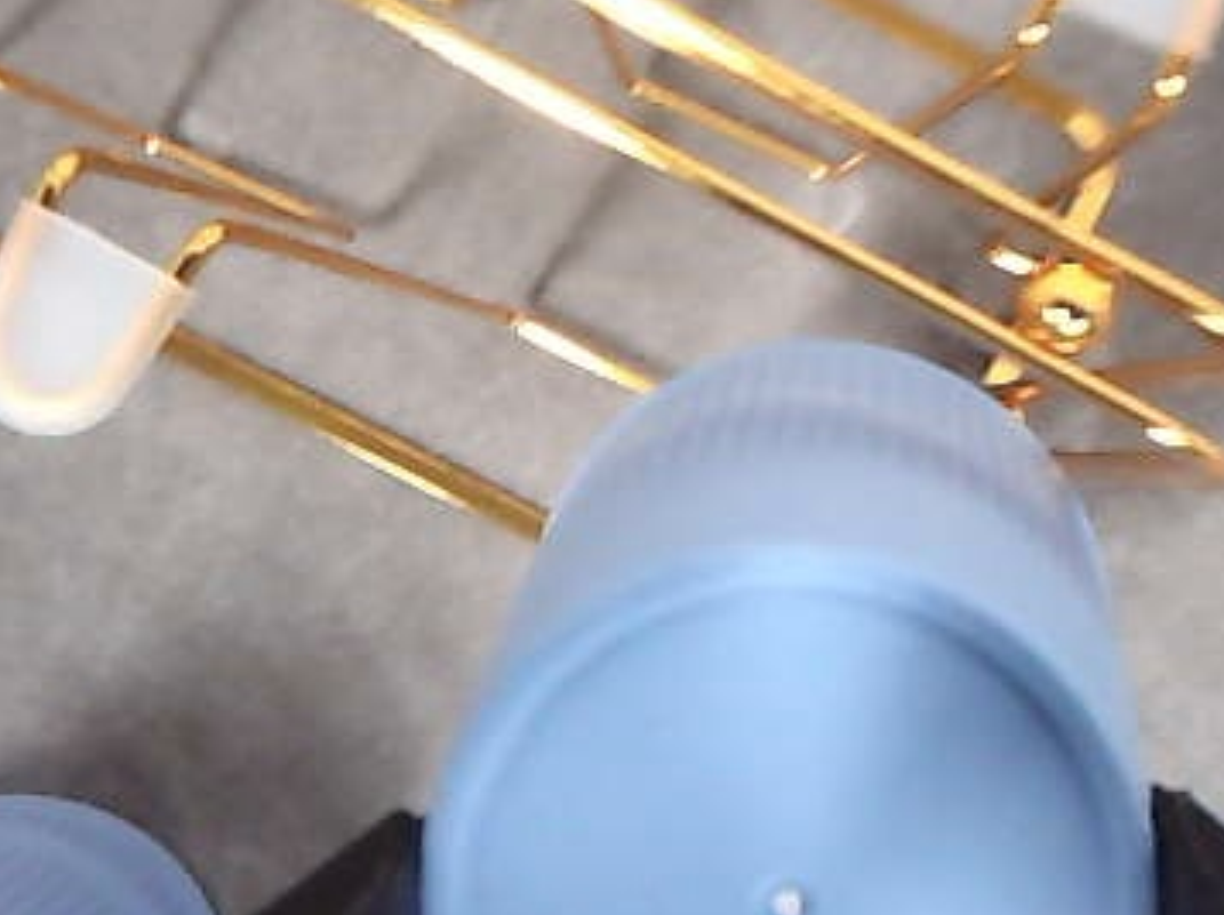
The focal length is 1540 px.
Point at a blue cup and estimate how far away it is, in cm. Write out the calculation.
Location: (790, 834)
Edge pixels: (440, 805), (1146, 805)
Size in the image = 1146 - 440 = 706 px
True size ~ 5.1 cm
Distance from the camera = focal length * true size / size in the image = 1540 * 5.1 / 706 = 11.1 cm
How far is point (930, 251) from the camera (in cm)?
31.5
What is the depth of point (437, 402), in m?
0.314
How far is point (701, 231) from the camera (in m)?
0.314
